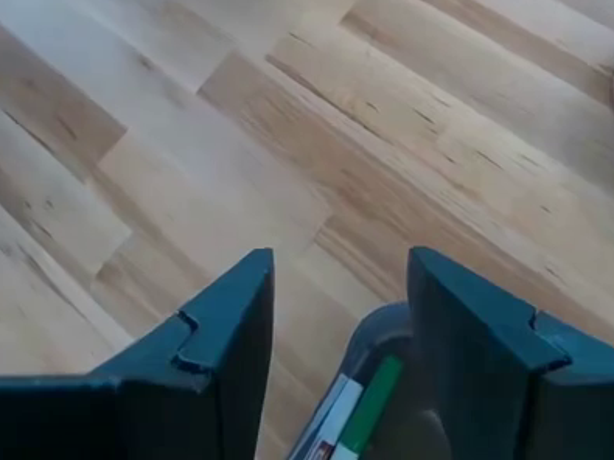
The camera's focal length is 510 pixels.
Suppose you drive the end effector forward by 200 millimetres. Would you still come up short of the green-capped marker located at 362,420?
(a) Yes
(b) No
b

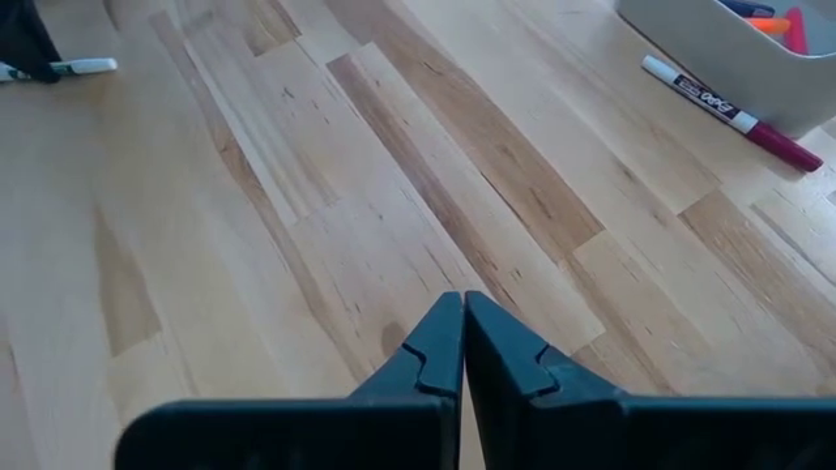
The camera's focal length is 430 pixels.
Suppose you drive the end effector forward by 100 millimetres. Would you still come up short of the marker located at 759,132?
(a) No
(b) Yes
b

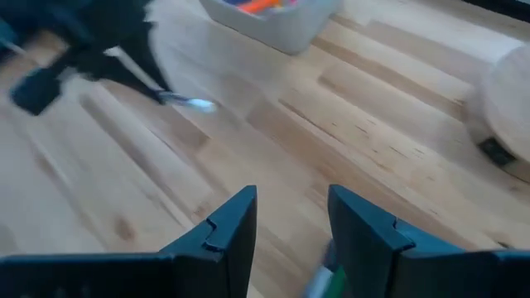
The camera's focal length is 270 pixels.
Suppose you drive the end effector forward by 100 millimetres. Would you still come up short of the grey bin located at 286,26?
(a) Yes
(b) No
a

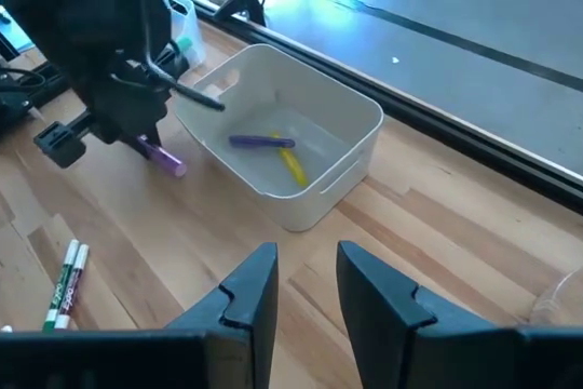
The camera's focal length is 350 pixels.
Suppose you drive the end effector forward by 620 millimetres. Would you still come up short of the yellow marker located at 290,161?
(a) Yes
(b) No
b

